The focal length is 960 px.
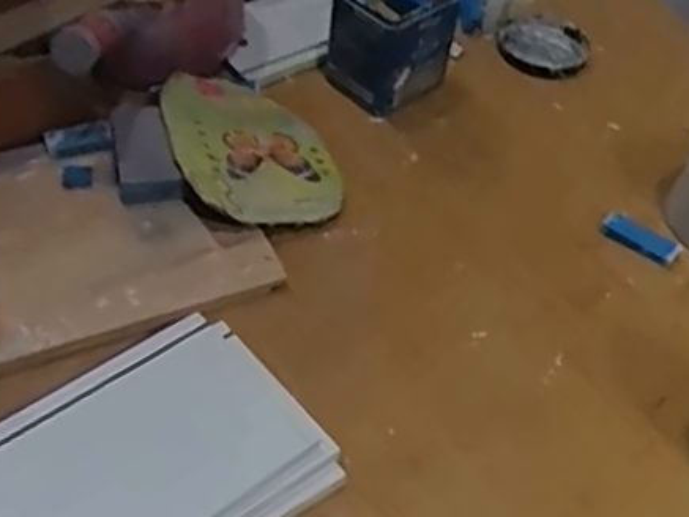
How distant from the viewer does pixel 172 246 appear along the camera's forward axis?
32.91 inches

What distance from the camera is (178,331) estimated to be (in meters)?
0.72

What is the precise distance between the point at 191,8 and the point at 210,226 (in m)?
0.21

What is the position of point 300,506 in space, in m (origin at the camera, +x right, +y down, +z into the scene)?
(-0.030, 0.171, 0.659)

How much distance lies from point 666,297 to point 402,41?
0.33m

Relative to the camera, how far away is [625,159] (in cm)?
95.4

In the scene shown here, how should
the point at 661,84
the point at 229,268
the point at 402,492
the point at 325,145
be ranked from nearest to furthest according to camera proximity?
the point at 402,492, the point at 229,268, the point at 325,145, the point at 661,84

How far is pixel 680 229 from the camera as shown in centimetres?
86.4

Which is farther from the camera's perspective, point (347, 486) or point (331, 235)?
point (331, 235)

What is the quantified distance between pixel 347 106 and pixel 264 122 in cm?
9.2

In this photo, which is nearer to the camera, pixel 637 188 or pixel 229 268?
pixel 229 268

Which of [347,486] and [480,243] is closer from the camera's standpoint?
[347,486]

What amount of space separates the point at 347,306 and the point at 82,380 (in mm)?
231

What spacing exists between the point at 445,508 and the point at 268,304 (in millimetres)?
233

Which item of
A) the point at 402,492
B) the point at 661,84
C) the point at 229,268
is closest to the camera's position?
the point at 402,492

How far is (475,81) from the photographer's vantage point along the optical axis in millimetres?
1013

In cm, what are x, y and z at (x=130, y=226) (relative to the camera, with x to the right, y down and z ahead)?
(-18.9, -2.9, 84.4)

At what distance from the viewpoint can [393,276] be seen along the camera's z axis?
2.662 feet

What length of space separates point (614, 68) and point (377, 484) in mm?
576

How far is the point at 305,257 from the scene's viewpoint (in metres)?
0.82

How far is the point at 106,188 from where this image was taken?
858 mm

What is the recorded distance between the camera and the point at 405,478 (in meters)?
0.68

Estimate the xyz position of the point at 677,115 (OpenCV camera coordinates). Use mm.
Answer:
(347, -149, 994)
